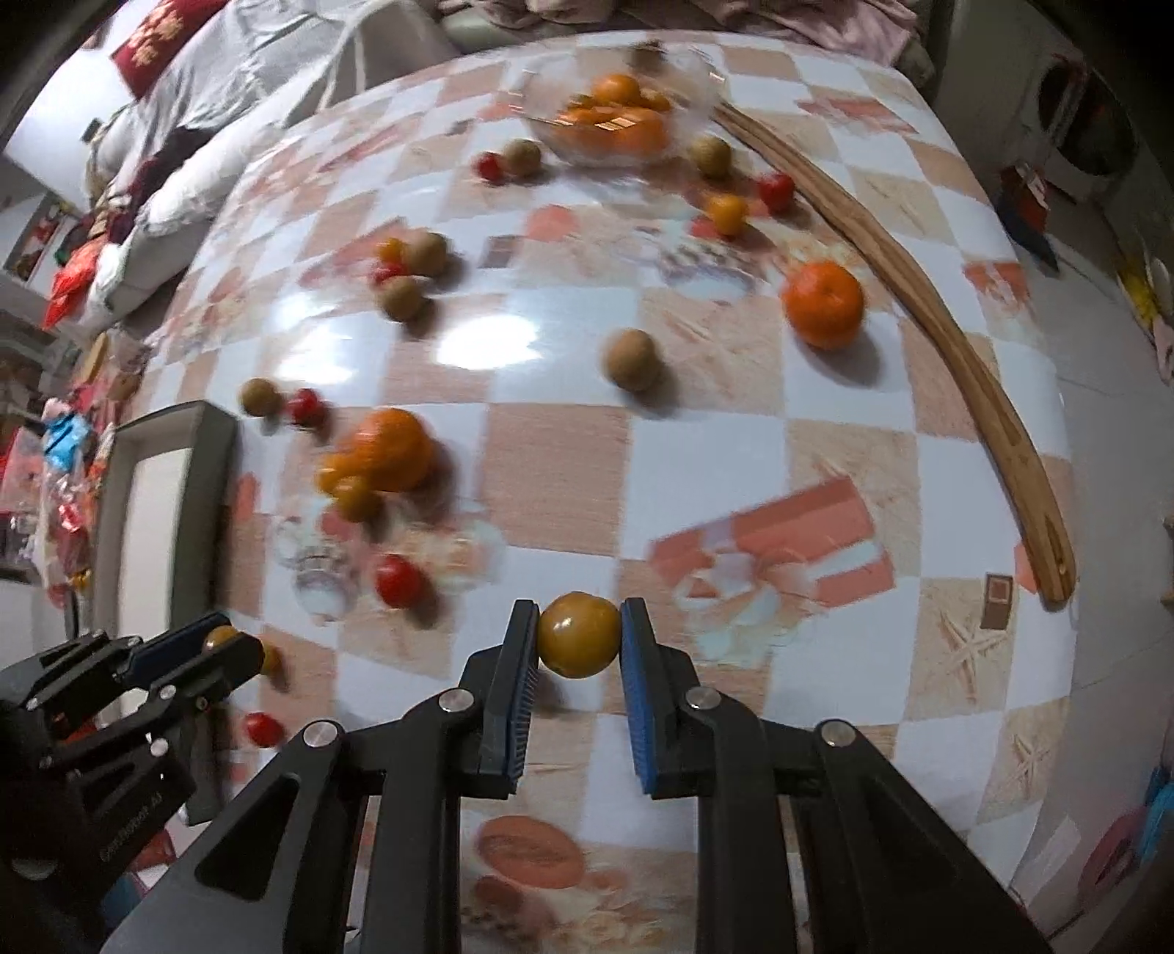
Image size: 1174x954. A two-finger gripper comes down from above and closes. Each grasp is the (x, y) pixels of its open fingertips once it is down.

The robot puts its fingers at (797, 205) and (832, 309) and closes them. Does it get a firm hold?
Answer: No

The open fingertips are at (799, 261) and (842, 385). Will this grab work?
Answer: Yes

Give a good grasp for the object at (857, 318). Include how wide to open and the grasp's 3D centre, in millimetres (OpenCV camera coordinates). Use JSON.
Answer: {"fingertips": [[759, 288], [874, 352]], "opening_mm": 61, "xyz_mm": [109, -82, 171]}

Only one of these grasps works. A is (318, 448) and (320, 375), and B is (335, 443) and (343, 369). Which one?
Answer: A

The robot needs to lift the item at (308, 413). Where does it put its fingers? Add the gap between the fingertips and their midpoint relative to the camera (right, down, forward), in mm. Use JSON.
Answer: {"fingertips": [[297, 447], [331, 379]], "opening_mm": 44, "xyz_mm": [-149, -50, 222]}

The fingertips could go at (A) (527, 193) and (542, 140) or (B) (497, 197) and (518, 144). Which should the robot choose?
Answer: B

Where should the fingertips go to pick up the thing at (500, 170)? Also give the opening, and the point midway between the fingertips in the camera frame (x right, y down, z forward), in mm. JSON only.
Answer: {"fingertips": [[477, 197], [500, 147]], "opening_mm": 58, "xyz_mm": [-57, -216, 234]}

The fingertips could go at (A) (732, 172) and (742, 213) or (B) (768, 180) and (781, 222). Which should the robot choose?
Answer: B

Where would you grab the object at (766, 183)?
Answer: [[732, 197], [816, 205]]

